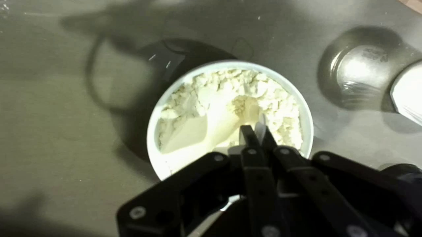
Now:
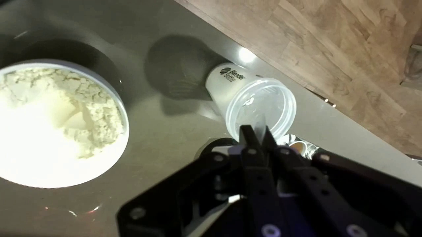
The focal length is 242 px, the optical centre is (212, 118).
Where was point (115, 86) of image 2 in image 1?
hidden
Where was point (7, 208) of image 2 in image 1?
hidden
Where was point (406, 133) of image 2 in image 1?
out of view
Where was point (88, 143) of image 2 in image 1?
hidden
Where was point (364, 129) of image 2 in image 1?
out of view
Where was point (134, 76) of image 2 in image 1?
[303, 81]
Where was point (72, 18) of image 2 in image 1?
[248, 15]
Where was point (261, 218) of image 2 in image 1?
on the gripper
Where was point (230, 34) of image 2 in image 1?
hidden
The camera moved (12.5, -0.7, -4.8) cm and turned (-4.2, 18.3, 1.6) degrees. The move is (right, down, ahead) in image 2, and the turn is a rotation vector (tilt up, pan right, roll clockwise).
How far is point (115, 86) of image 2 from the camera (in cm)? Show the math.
Same point in image 1: hidden, so can't triangulate
Estimated depth ≈ 34.9 cm
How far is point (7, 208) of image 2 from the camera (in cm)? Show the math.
Same point in image 1: hidden, so can't triangulate
Estimated depth ≈ 36.9 cm
